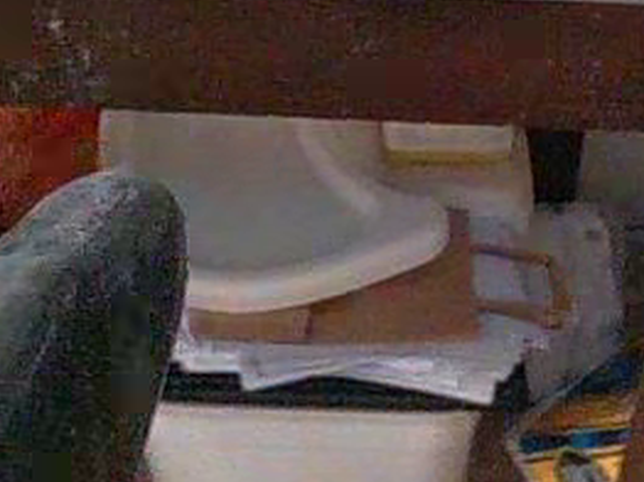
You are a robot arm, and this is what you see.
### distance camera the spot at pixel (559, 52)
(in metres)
0.421 metres

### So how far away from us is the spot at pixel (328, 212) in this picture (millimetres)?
934 millimetres

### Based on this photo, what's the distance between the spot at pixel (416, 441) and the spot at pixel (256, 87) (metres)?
0.506 metres

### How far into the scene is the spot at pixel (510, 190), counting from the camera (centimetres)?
98.3 centimetres

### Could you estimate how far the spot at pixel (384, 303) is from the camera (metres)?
0.887 metres

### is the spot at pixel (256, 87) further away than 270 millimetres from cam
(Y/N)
Y

